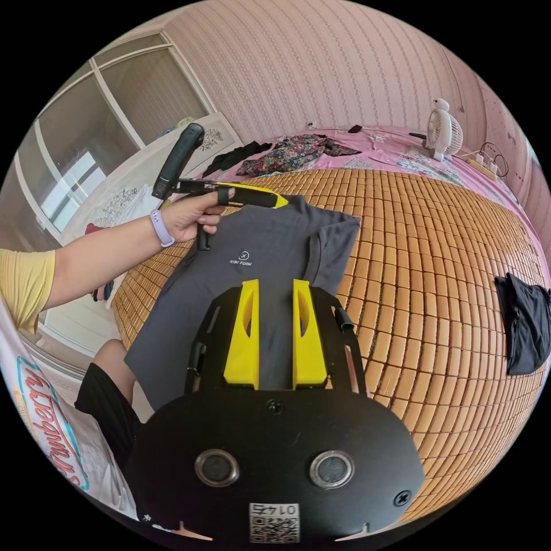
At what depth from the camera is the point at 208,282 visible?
33.1 cm

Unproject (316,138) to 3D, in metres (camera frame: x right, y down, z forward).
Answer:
(0.208, -0.695, 0.588)

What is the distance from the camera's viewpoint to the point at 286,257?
0.30 m

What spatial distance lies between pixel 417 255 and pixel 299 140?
0.79 metres

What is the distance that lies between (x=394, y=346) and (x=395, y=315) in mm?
41

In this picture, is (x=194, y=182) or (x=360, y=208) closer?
(x=194, y=182)

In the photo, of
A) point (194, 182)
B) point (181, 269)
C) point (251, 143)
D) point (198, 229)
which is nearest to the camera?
point (194, 182)

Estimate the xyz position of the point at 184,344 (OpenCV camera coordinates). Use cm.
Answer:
(-16.9, 12.1, 26.4)

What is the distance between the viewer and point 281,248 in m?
0.32

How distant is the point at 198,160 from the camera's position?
3.439 ft

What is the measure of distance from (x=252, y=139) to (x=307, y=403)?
196.1 cm

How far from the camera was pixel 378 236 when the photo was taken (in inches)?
9.76

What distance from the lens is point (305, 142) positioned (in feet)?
1.81

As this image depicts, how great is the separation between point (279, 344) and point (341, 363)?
0.16m

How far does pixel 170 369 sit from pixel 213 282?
199mm

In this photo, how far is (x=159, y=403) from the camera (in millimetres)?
210

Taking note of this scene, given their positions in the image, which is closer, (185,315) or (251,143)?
(185,315)

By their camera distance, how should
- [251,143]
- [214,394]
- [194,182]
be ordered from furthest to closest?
[251,143] → [194,182] → [214,394]

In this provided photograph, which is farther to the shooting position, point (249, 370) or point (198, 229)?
point (198, 229)

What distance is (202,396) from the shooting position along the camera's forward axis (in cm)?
4.5

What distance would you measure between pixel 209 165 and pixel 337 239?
1.40 m

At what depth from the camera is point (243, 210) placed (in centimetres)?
45.4

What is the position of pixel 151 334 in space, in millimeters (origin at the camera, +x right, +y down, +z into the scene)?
(-296, 131, 312)
